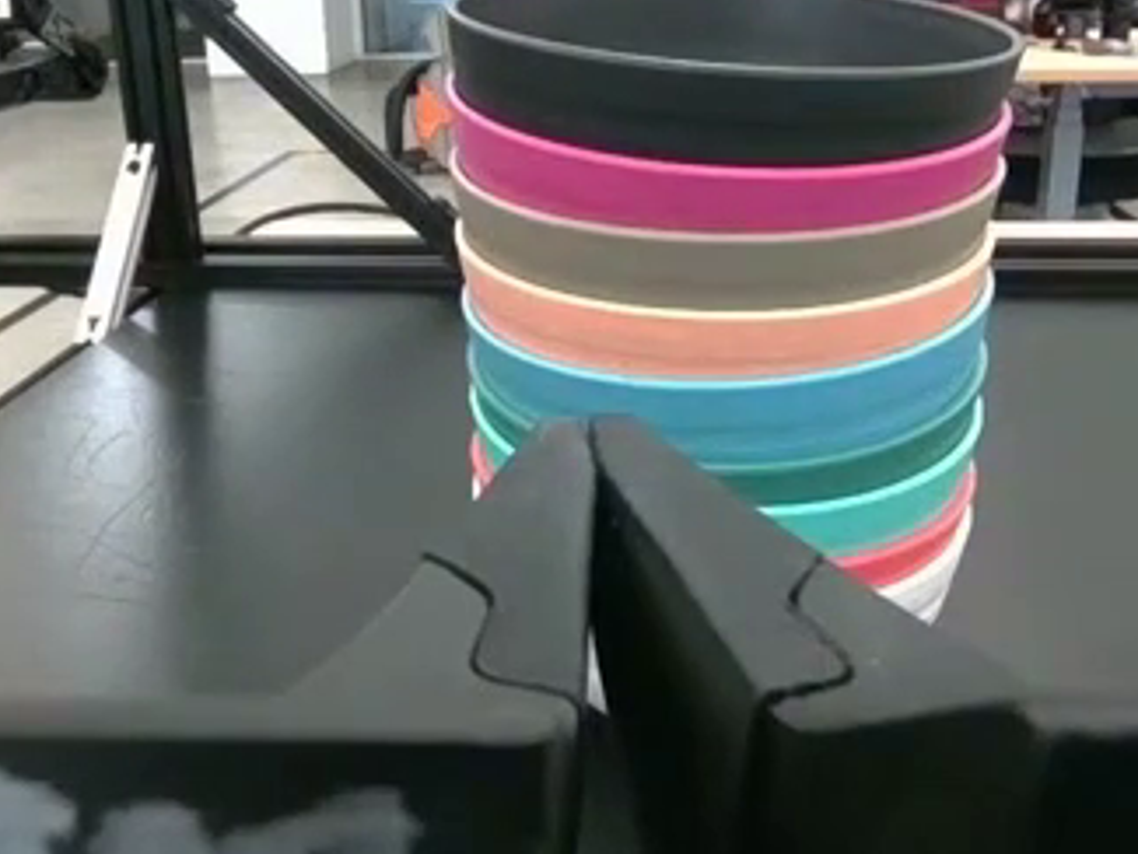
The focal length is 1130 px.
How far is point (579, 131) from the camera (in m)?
0.268
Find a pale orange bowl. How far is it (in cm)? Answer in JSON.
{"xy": [579, 330], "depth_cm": 28.4}
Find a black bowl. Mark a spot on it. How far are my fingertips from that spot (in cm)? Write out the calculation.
Where the fingertips would meet: at (579, 463), depth ≈ 10.9 cm
Black bowl: at (688, 68), depth ≈ 24.8 cm
Ahead = object depth − fingertip depth = 24.8 − 10.9 = 13.9 cm
Right of the fingertips ≈ 3.7 cm
Down from the fingertips ≈ -6.3 cm
Straight-line distance = √(ahead² + right² + down²) = √(13.9² + 3.7² + (-6.3)²) = 15.7 cm
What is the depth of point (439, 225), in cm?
83.3
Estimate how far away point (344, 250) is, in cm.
88.8
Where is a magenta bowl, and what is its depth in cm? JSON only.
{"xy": [572, 180], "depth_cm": 27.1}
